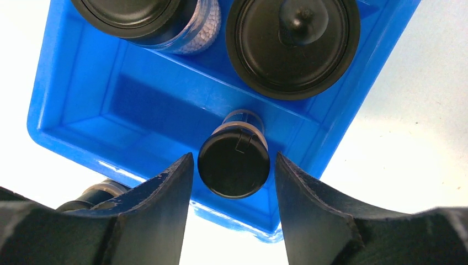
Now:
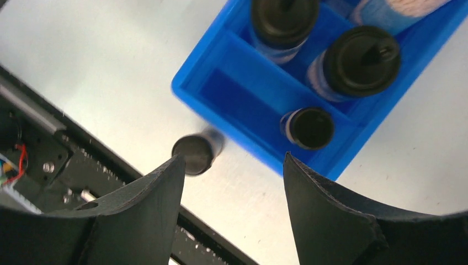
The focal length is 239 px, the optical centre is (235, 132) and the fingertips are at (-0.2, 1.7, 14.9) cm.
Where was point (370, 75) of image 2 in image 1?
[307, 59]
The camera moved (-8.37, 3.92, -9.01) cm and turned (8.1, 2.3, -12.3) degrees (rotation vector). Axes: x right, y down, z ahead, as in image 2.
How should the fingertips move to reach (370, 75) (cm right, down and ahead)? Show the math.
Same point in image 1: (307, 59)
Lens distortion: small
Without the rotation = (307, 59) rotated by (-8.1, -2.3, 12.3) degrees = (305, 110)
Disparity in x = 305 - 370 = -65 px
Pixels from centre = 305 - 235 = 70 px
Depth = (focal length * move right - pixels from centre * move ahead) / disparity = (239 * (-8.37) - 70 * (-9.01)) / (-65) = (-2000.43 - (-630.7)) / (-65) = -1369.73 / (-65) = 21.1 cm
Right of the camera = (x - centre x) * depth / focal length = (370 - 235) * 21.1 / 239 = 11.9 cm
Down from the camera = (y - centre y) * depth / focal length = (75 - 132) * 21.1 / 239 = -5.0 cm
Offset = (right, down, depth) - fingertips = (11.9, -5.0, 21.1) - (-0.2, 1.7, 14.9) = (12.1, -6.7, 6.2) cm
If I closed now, would that point be between the fingertips? no
